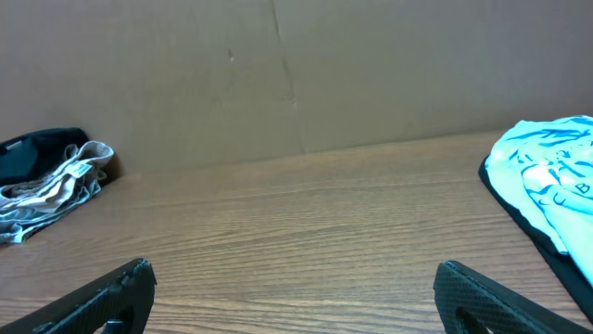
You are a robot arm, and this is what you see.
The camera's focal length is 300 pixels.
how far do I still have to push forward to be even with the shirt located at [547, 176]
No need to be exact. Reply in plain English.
The forward distance from the fingertips along the approach axis to the shirt located at [547, 176] is 26 centimeters.
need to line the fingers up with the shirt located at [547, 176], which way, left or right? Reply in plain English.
To reach the shirt located at [547, 176], the hand has to go right.
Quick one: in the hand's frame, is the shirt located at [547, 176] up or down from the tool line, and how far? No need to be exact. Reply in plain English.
The gripper's vertical error to the shirt located at [547, 176], expressed in its own frame, is 9 centimeters down.
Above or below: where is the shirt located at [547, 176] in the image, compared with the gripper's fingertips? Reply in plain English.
In the image, the shirt located at [547, 176] is above the gripper's fingertips.
